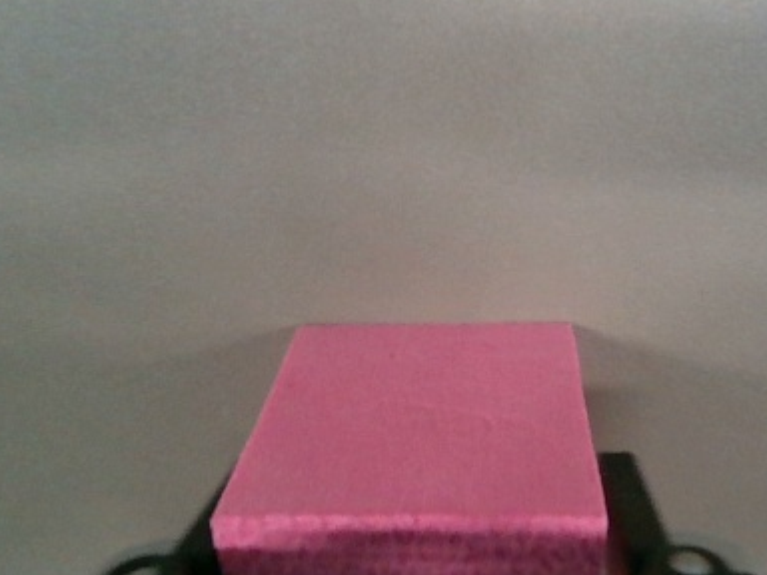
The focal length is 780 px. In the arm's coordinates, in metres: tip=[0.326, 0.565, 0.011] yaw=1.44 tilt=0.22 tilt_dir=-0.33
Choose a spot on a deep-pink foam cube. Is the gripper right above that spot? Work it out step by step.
Deep-pink foam cube: pixel (416, 458)
Spot straight below the gripper: (439, 480)
Offset right in the picture ~ 0.000 m
Offset up in the picture ~ 0.029 m
Picture right, in the arm's axes = (cos(yaw), sin(yaw)) = (cos(1.44), sin(1.44)) = (0.130, 0.991)
Picture up, in the arm's axes = (-sin(yaw), cos(yaw)) = (-0.991, 0.130)
Move = offset right * picture right + offset up * picture up = 0.000 * (0.130, 0.991) + 0.029 * (-0.991, 0.130) = (-0.029, 0.004) m
New position = tip + move = (0.326, 0.565) + (-0.029, 0.004) = (0.297, 0.569) m
Length of the move = sqrt((-0.029)**2 + 0.004**2) = 0.029 m
Lined up (within 0.02 m)? 0.029 >= 0.02, so no
